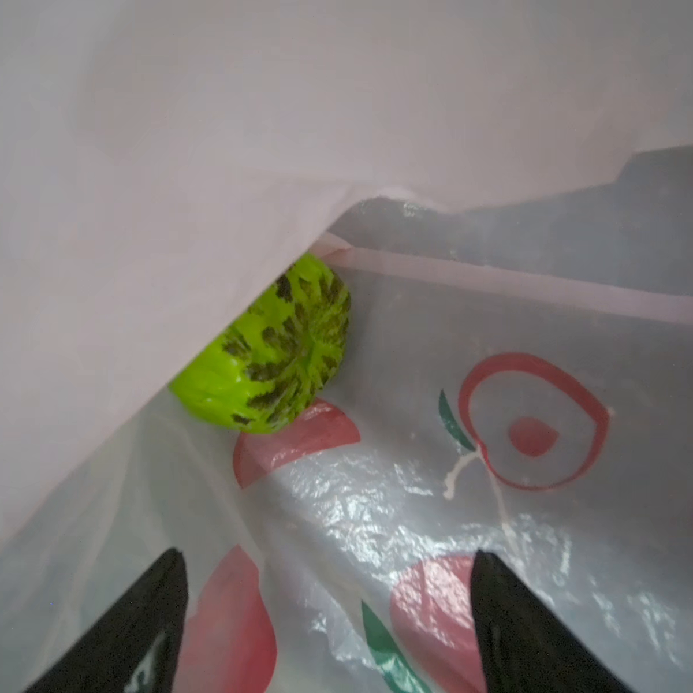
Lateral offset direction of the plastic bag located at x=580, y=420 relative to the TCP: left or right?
right
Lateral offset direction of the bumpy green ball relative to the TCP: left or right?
left
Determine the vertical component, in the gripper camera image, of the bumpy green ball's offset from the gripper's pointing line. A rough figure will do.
up: 1 in
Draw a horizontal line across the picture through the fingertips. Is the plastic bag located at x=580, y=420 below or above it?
above
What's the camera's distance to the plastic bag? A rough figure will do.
6 in
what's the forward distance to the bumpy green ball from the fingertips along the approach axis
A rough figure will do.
2 in
